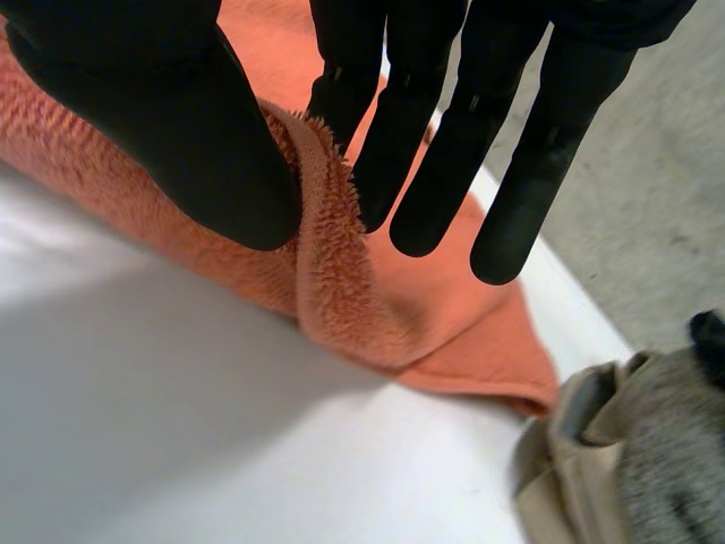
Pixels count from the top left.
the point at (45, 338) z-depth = 11 centimeters
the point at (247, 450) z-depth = 13 centimeters
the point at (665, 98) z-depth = 44 centimeters
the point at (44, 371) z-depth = 11 centimeters
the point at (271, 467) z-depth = 13 centimeters
